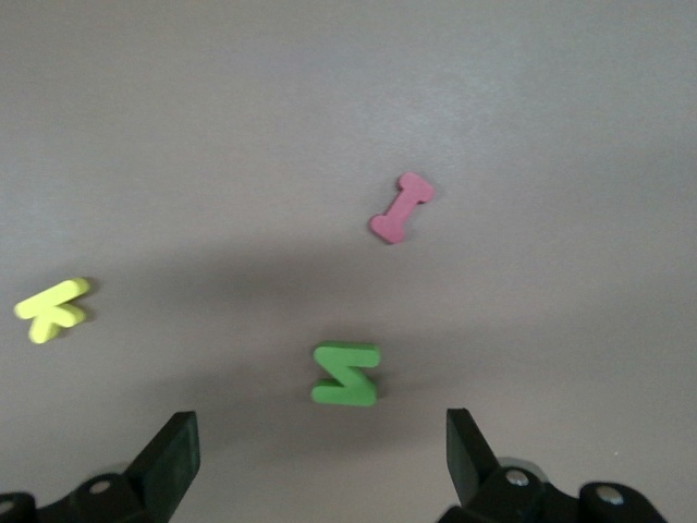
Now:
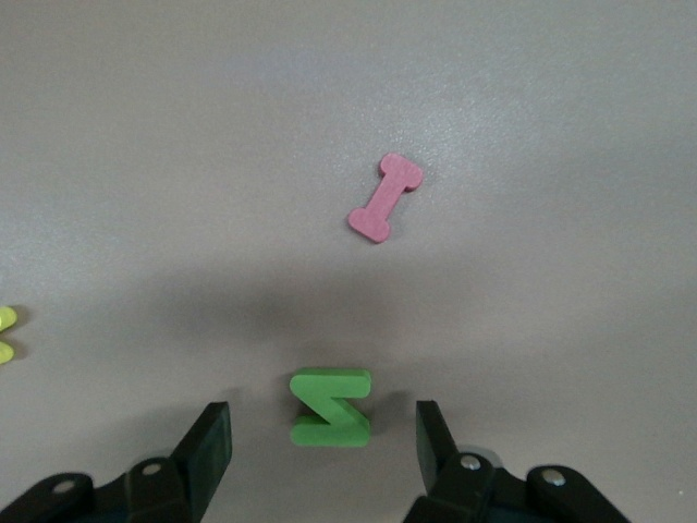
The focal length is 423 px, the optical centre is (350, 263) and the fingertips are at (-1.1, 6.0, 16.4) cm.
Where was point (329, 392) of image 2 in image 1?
[345, 362]
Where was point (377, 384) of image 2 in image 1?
[385, 355]
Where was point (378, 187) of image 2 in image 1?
[396, 199]
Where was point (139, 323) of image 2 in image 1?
[191, 297]
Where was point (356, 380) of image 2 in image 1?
[368, 353]
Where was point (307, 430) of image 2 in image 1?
[325, 391]
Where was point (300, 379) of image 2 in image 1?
[322, 350]
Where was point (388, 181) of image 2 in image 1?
[405, 195]
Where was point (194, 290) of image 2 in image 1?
[238, 272]
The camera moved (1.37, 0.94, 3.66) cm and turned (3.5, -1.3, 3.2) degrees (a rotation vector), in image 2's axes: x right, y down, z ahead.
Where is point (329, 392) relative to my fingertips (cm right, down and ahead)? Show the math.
Same point in image 1: (345, 362)
Lens distortion: small
Corrected for the turn = (345, 362) rotated by (-3.5, 1.3, -3.2) degrees = (361, 390)
Disparity in x = 361 - 329 = 32 px
Pixels from centre = 361 - 350 = 11 px
Depth = (focal length × move right - pixels from centre × move ahead) / disparity = (423 × 1.37 - 11 × 3.66) / 32 = (579.51 - 40.26) / 32 = 539.25 / 32 = 16.9 cm
Right of the camera = (x - centre x) × depth / focal length = (329 - 350) × 16.9 / 423 = -0.8 cm
Down from the camera = (y - centre y) × depth / focal length = (392 - 263) × 16.9 / 423 = 5.2 cm
From the fingertips = (right, down, depth) - fingertips = (-0.8, 5.2, 16.9) - (-1.1, 6.0, 16.4) = (0.3, -0.8, 0.5) cm
Would closing now pinch that exact spot? maybe
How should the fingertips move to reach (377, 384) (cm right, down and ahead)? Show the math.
Same point in image 1: (385, 355)
Lens distortion: small
Corrected for the turn = (385, 355) rotated by (-3.5, 1.3, -3.2) degrees = (401, 380)
Disparity in x = 401 - 377 = 24 px
Pixels from centre = 401 - 350 = 51 px
Depth = (focal length × move right - pixels from centre × move ahead) / disparity = (423 × 1.37 - 51 × 3.66) / 24 = (579.51 - 186.66) / 24 = 392.85 / 24 = 16.4 cm
Right of the camera = (x - centre x) × depth / focal length = (377 - 350) × 16.4 / 423 = 1.0 cm
Down from the camera = (y - centre y) × depth / focal length = (384 - 263) × 16.4 / 423 = 4.7 cm
From the fingertips = (right, down, depth) - fingertips = (1.0, 4.7, 16.4) - (-1.1, 6.0, 16.4) = (2.1, -1.3, 0.0) cm
Would closing now pinch that exact spot? maybe
